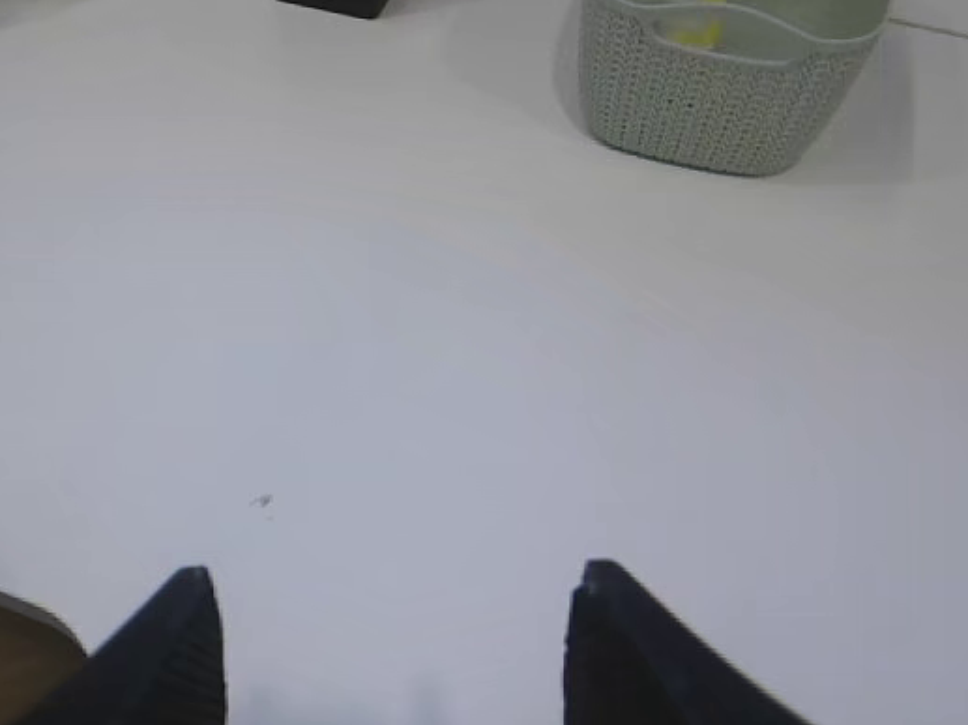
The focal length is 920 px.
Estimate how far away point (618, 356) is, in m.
0.435
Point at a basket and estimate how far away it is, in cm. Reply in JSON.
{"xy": [723, 77], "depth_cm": 46.4}
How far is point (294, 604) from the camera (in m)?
0.353
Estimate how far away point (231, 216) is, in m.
0.489
